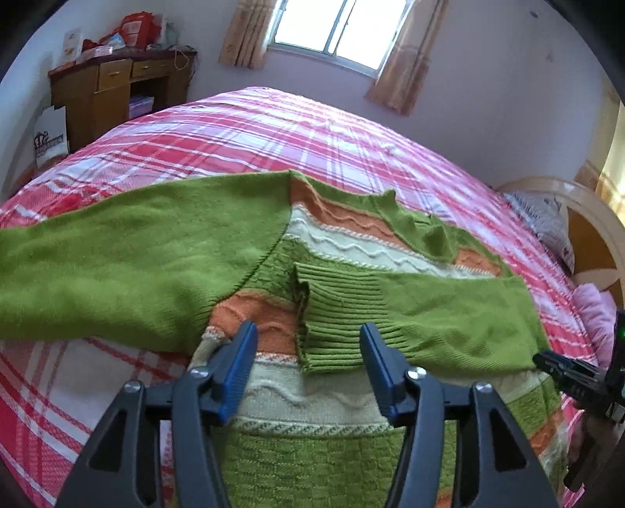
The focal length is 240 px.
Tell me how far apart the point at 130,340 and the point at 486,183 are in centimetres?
254.3

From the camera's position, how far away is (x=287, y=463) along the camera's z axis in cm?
7.6

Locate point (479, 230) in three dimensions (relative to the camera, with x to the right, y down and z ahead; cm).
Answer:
(35.0, -7.2, 38.6)

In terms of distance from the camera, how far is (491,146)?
4.796ft

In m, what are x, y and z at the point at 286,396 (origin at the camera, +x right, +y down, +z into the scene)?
(-0.008, 0.057, 0.094)

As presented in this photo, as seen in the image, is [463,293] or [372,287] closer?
[372,287]

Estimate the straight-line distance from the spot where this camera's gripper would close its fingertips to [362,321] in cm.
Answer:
3.4

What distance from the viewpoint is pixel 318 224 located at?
19.2 cm

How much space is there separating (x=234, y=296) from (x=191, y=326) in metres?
0.026

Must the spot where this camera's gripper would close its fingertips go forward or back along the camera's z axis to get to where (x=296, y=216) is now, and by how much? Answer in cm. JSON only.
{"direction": "forward", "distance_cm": 5.0}

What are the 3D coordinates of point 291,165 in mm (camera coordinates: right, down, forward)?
(-17, -122, 273)

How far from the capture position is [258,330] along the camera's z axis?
0.356ft

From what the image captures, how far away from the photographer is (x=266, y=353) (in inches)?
4.09

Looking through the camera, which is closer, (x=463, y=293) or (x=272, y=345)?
(x=272, y=345)

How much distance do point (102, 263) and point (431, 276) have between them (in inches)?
9.86

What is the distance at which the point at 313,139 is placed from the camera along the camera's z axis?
15.59 inches

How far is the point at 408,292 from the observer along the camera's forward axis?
0.564 ft

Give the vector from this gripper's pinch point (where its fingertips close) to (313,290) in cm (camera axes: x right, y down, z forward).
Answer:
(0.5, -2.1, 0.1)

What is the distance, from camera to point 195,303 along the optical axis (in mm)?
98

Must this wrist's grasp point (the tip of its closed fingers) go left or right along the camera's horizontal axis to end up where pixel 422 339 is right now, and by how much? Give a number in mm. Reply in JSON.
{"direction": "right", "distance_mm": 75}

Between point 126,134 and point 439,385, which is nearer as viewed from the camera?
point 439,385

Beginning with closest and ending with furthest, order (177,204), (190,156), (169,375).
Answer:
1. (169,375)
2. (177,204)
3. (190,156)

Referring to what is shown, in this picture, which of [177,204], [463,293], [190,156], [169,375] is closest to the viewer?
[169,375]

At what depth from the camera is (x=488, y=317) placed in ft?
0.604

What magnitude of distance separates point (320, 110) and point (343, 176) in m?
0.644

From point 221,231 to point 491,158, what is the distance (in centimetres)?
244.0

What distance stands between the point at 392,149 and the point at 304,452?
706mm
